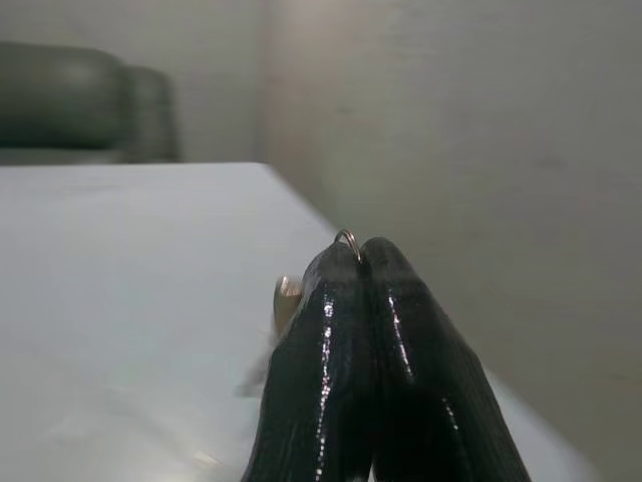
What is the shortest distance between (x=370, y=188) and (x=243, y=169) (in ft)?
0.901

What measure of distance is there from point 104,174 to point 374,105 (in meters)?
0.569

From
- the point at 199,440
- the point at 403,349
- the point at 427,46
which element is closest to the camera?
the point at 403,349

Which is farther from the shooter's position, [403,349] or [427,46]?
[427,46]

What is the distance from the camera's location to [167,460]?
21.1 cm

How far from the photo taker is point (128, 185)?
2.572 feet

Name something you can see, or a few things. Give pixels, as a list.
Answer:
- keys (290, 296)

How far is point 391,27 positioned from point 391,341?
34.00 inches

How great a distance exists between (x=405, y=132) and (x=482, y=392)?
2.554 feet

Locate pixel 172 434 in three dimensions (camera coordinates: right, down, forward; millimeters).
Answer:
(-81, 109, 225)

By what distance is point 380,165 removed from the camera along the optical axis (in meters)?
0.856

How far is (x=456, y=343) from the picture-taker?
0.065m

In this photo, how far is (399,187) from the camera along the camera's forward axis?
81.2 cm

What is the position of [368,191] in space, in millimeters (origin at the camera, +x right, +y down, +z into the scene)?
(108, -99, 900)

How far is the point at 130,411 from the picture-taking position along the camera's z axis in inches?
9.36

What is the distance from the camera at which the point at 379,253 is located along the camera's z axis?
87 millimetres

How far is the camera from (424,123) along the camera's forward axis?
764 millimetres
